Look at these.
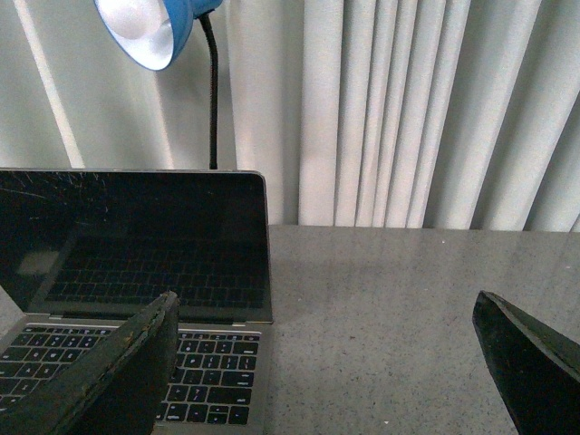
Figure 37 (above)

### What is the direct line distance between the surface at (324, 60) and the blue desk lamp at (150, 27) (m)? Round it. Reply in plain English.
About 0.22 meters apart.

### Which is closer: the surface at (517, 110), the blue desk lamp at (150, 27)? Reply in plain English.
Looks like the blue desk lamp at (150, 27).

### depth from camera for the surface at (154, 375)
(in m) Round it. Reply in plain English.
The camera is 0.09 meters from the surface at (154, 375).

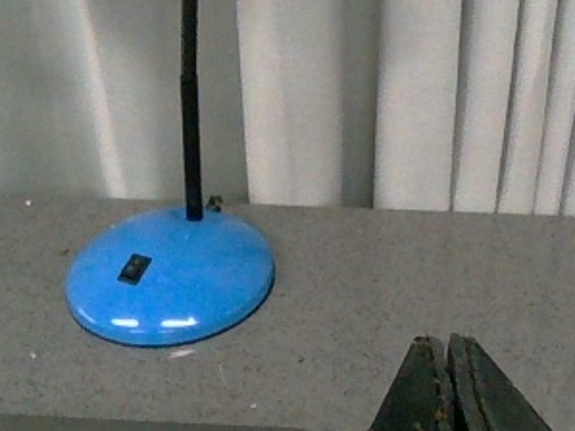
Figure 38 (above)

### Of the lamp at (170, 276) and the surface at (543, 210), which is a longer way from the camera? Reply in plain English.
The surface at (543, 210) is farther.

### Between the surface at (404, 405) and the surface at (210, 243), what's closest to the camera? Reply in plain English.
the surface at (404, 405)

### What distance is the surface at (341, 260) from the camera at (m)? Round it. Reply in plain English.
0.55 meters or so.

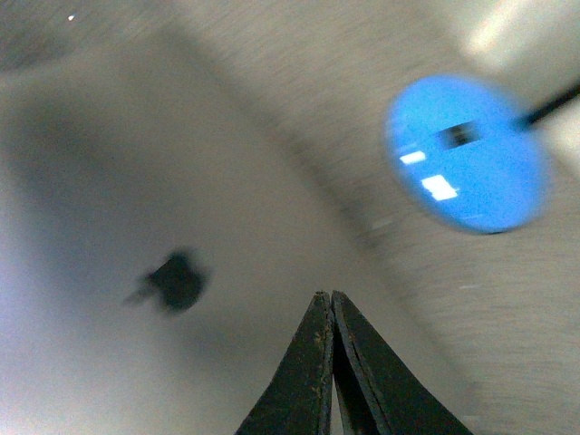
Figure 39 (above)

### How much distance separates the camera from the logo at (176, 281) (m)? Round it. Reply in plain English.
Close to 0.17 meters.

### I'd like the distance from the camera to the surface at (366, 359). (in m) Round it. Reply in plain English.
Looks like 0.07 meters.

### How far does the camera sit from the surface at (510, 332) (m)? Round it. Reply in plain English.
0.22 meters or so.

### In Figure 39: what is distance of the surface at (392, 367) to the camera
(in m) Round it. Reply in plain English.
Close to 0.07 meters.

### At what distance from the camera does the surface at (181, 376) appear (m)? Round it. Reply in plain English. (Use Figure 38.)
0.46 meters or so.

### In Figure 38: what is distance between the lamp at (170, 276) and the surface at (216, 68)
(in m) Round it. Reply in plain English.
Close to 0.17 meters.

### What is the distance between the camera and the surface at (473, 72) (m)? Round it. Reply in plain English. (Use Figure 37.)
The depth is 0.50 meters.

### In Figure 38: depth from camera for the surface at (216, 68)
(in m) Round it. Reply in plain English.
About 0.58 meters from the camera.

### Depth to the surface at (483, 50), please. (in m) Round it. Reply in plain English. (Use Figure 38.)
0.52 meters.

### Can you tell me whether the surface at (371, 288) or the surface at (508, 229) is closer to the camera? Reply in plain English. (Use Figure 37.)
Should be the surface at (371, 288).

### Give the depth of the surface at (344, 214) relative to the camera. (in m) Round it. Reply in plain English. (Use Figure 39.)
Maybe 0.22 meters.

